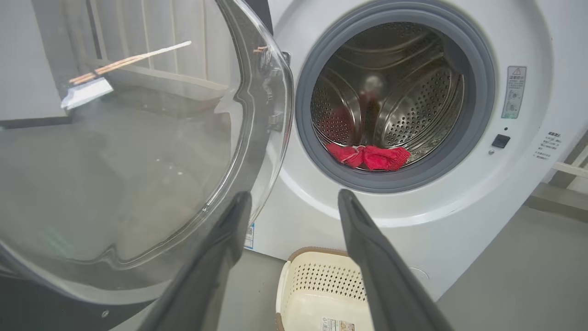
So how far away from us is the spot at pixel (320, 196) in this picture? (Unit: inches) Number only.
21.2

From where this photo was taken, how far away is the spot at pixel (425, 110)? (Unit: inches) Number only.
28.0

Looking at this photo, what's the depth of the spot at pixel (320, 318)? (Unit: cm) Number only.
56.1

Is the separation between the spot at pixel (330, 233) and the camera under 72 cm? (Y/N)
Y

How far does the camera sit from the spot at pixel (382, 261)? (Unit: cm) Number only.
6.9

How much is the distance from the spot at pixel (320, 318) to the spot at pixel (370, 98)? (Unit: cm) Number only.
67.1

